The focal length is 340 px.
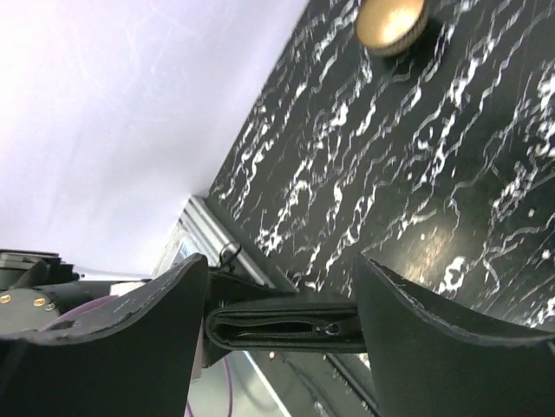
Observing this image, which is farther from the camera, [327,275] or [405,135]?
[327,275]

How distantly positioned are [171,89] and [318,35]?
1.028 feet

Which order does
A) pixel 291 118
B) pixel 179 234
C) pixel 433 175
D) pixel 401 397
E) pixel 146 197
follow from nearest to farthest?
pixel 401 397 → pixel 433 175 → pixel 291 118 → pixel 146 197 → pixel 179 234

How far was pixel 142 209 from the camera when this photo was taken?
0.799 m

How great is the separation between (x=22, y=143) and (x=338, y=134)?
554 millimetres

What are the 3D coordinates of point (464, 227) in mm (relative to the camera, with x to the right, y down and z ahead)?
(236, 19, 434)

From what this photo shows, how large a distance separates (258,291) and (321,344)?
121 mm

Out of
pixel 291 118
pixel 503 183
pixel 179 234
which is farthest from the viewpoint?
pixel 179 234

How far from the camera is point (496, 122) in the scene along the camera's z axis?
430mm

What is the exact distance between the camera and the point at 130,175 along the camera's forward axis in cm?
73.5

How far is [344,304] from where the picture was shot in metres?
0.219

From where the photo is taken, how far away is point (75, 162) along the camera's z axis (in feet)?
2.153

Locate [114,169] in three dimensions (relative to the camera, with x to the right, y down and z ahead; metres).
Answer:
(-0.349, -0.089, 0.709)

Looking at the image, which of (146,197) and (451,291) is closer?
(451,291)

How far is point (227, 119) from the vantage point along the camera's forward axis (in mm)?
789

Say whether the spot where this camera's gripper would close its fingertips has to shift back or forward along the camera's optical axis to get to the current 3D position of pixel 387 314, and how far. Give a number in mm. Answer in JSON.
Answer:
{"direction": "back", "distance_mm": 52}

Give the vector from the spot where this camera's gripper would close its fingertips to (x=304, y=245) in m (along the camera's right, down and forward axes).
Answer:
(0.044, 0.039, 0.449)

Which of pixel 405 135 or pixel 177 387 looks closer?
pixel 177 387

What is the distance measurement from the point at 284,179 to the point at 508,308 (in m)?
0.412

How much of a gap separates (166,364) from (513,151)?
0.463m

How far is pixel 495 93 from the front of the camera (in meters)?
0.436

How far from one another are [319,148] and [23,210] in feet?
1.895

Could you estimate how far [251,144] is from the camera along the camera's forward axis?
74.2cm

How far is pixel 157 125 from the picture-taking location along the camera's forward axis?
2.320 ft

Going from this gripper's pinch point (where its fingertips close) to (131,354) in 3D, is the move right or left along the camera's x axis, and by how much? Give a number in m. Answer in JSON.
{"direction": "left", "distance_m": 0.031}

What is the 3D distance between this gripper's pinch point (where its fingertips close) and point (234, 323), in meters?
0.080

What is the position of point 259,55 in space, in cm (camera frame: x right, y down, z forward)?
(-4.7, -34.5, 74.3)
